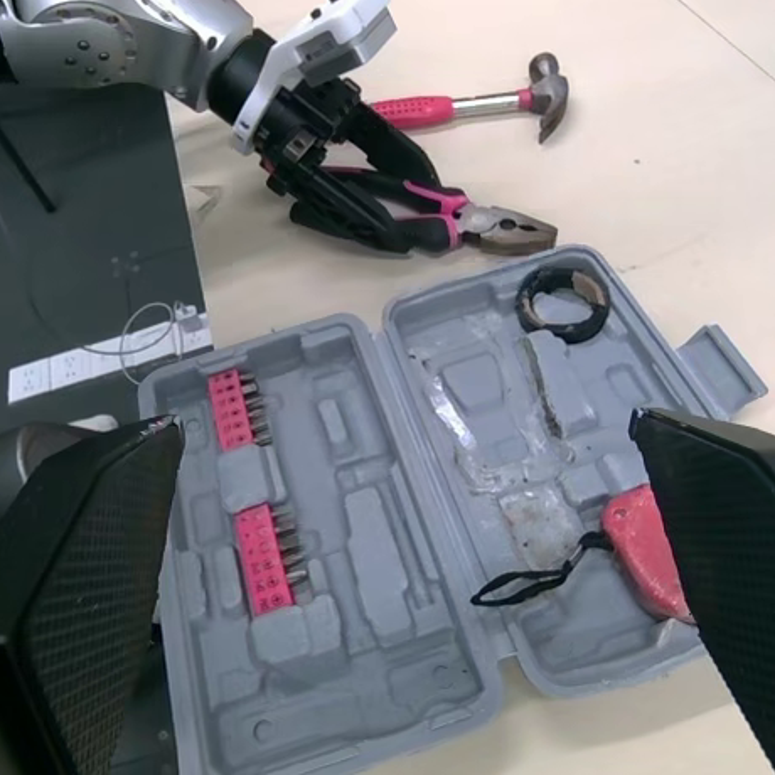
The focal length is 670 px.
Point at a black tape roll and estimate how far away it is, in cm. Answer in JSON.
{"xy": [548, 278], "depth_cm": 34.3}
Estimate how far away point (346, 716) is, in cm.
24.4
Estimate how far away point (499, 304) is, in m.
0.344
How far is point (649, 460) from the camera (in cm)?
9.6
